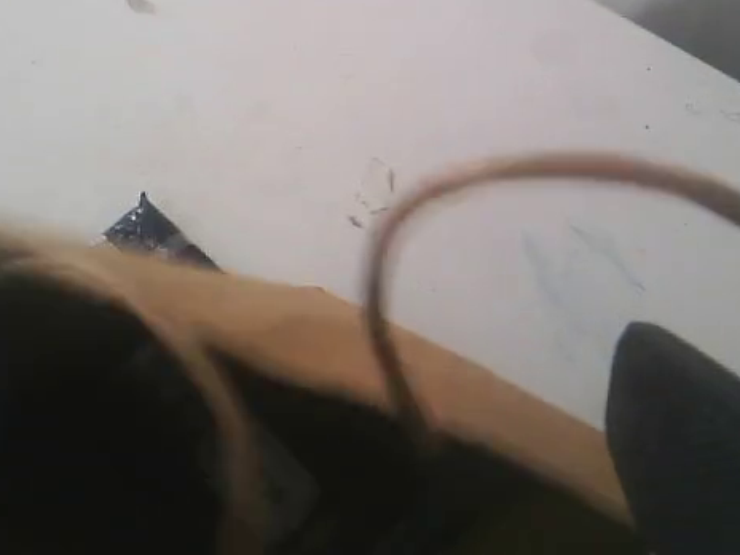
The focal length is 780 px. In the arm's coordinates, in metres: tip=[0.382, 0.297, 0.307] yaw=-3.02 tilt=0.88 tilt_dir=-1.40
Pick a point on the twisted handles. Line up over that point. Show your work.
Twisted handles: pixel (568, 174)
Spot straight below the gripper: (324, 539)
Error right in the image ≈ 0.147 m
Error up in the image ≈ 0.203 m
Image right, in the arm's axes = (cos(yaw), sin(yaw)) = (cos(-3.02), sin(-3.02)) = (-0.993, -0.121)
Image up, in the arm's axes = (-sin(yaw), cos(yaw)) = (0.121, -0.993)
Move = error right × image right + error up × image up = 0.147 × (-0.993, -0.121) + 0.203 × (0.121, -0.993) = (-0.121, -0.219) m
Goal = tip + move = (0.382, 0.297) + (-0.121, -0.219) = (0.261, 0.078) m
Length of the move = √((-0.121)² + (-0.219)²) = 0.250 m
Already lined up (within 0.02 m)? 0.250 ≥ 0.02, so no
